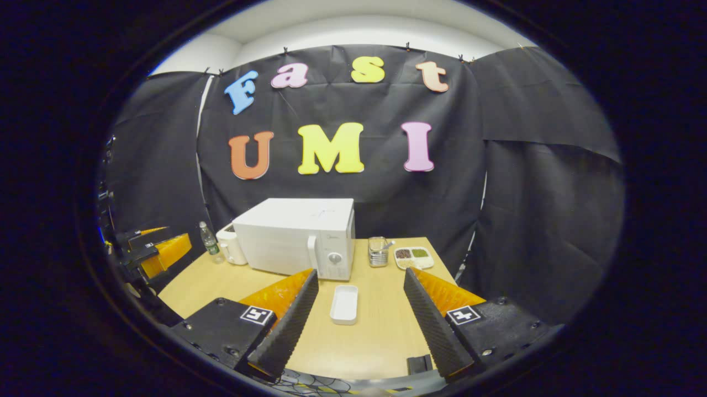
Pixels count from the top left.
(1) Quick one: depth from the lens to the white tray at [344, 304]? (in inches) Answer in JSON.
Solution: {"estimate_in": 17.9}
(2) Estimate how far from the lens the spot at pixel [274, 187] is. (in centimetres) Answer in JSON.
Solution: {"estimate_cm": 95.5}
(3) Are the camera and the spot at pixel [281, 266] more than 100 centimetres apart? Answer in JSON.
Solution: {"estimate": false}
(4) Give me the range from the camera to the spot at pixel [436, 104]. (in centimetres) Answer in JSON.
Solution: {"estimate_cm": 76.4}
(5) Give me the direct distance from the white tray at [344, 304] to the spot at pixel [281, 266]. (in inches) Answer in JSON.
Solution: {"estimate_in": 11.0}
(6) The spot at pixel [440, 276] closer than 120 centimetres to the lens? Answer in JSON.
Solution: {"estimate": true}
